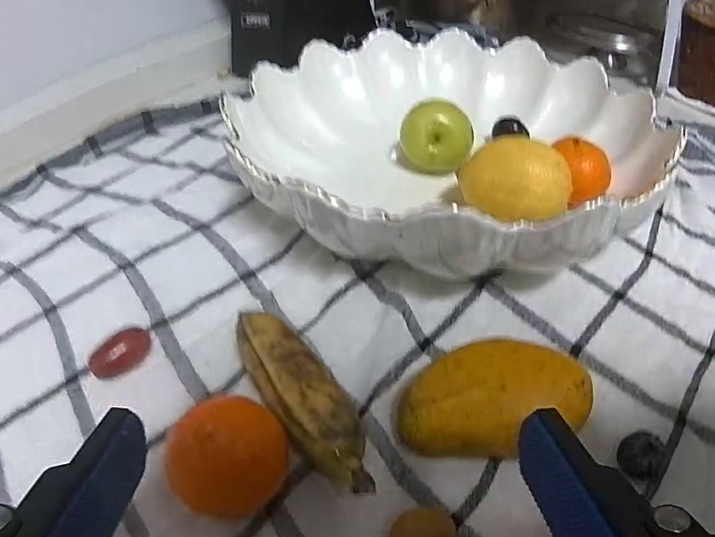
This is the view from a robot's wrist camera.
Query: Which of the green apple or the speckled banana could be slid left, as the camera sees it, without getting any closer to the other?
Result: the speckled banana
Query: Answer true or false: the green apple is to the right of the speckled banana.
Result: true
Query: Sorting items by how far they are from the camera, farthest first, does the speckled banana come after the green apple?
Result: yes
